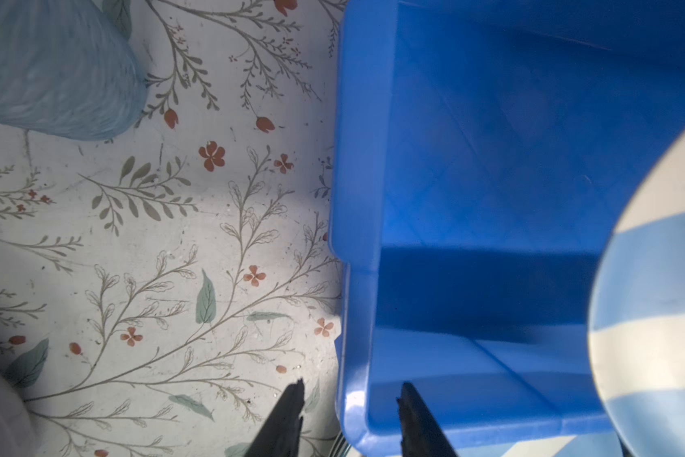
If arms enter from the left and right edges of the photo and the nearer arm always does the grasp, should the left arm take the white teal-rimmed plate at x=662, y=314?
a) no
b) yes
a)
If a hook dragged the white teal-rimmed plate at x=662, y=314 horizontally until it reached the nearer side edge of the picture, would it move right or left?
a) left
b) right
b)
